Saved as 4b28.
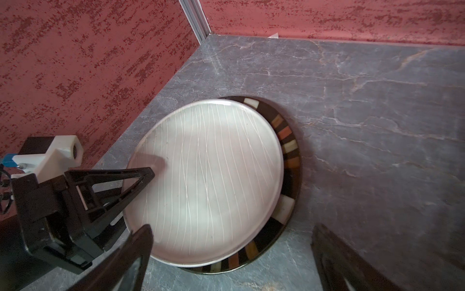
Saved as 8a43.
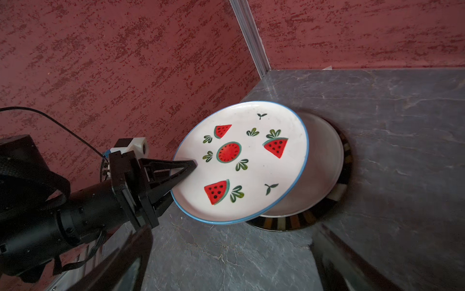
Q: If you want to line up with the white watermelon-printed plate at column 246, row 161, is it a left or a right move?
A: right
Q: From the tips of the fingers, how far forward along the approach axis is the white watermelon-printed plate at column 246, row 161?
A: approx. 13.3 cm
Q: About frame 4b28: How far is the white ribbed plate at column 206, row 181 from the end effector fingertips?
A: approx. 12.5 cm
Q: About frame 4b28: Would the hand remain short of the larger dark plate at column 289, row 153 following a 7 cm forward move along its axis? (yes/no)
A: yes
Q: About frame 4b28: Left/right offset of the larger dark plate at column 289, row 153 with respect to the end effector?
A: right 7.0 cm
